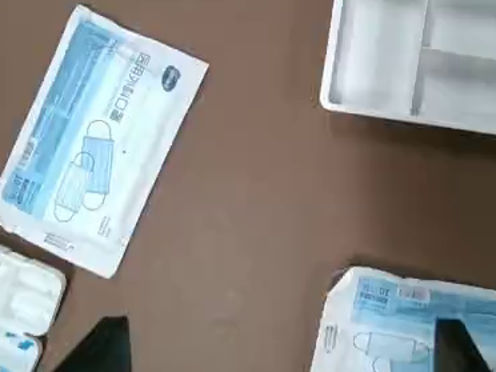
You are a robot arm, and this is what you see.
How far to go forward till I'm level with the kit at (451, 51), in cm?
~39 cm
Before grasping the kit at (451, 51), should you move the gripper right? Yes or no?
yes
To point directly at the kit at (451, 51), which way does the arm need to shift in the wrist camera view, upward or downward?
up
